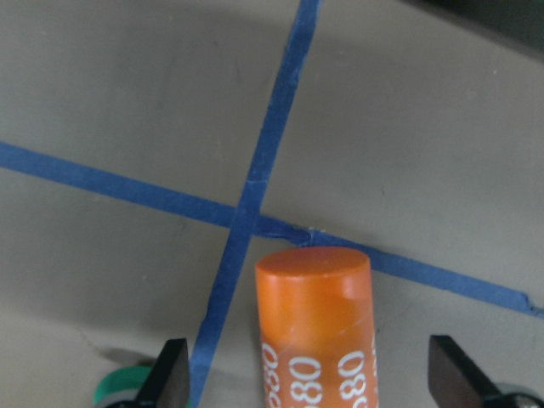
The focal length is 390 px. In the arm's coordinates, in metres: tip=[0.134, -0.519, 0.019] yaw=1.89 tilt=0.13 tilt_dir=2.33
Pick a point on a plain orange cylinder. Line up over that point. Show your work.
Plain orange cylinder: at (314, 291)
Where the gripper would land: (304, 346)
Offset right in the picture ≈ 0.001 m
Offset up in the picture ≈ 0.028 m
Picture right, in the arm's axes = (cos(yaw), sin(yaw)) = (cos(1.89), sin(1.89)) = (-0.314, 0.949)
Picture up, in the arm's axes = (-sin(yaw), cos(yaw)) = (-0.949, -0.314)
Move = offset right × picture right + offset up × picture up = 0.001 × (-0.314, 0.949) + 0.028 × (-0.949, -0.314) = (-0.027, -0.008) m
Goal = tip + move = (0.134, -0.519) + (-0.027, -0.008) = (0.107, -0.527) m
Length of the move = √((-0.027)² + (-0.008)²) = 0.028 m
Lined up already (within 0.02 m)? 0.028 ≥ 0.02, so no
